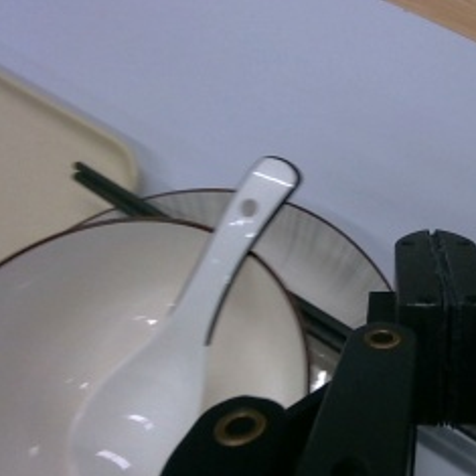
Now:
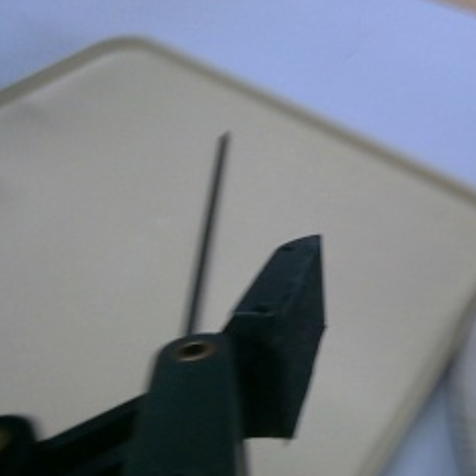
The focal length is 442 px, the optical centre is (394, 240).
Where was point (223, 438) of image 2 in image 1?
on the gripper
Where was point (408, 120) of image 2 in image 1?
[74, 57]
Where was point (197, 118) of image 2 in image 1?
out of view
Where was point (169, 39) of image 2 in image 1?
out of view
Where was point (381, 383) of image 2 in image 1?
out of view
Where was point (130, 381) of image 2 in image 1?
out of view
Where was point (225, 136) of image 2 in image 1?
out of view
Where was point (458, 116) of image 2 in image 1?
[140, 53]
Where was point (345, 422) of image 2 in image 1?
out of view
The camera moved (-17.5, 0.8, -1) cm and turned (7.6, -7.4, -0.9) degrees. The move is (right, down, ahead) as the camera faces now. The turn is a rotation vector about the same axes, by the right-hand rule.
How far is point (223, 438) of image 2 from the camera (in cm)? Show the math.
Match in image 1: it moves with the camera, so can't triangulate
Depth by eye ≈ 5.0 cm
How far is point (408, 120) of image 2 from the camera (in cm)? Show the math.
Match in image 1: (74, 57)
Lens distortion: small
Corrected for the turn = (74, 57) rotated by (-7.6, 7.4, 0.9) degrees = (167, 130)
Parallax in x = 167 − 408 = -241 px
Pixels from centre = 167 − 394 = -227 px
Depth = (focal length × move right − pixels from centre × move ahead) / parallax = (442 × (-17.5) − (-227) × (-1)) / (-241) = (-7735 − 227) / (-241) = -7962 / (-241) = 33.0 cm
